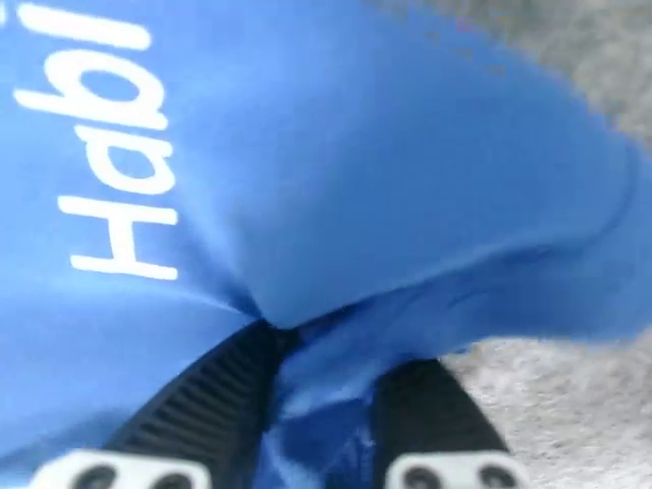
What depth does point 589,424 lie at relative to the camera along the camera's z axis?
0.172 metres

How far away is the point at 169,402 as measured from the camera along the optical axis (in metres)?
0.092

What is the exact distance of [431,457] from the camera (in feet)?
0.244

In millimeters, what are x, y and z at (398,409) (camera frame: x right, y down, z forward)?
(15, 34, 92)

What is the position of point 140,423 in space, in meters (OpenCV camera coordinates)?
(-0.034, 0.034, 0.086)

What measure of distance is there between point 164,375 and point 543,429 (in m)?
0.141

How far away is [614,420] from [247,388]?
14.5cm

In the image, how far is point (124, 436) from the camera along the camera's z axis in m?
0.082

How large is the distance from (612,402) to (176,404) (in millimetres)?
147

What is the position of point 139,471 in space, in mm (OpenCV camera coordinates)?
(-29, 36, 72)

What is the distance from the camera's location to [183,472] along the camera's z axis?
0.241ft

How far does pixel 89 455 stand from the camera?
2.88 inches

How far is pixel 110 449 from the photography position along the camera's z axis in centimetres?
7.9

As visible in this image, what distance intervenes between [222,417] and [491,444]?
5.1 cm

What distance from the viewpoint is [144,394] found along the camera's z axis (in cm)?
15.0

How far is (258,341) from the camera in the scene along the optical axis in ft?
0.384

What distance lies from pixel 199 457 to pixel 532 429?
144 mm
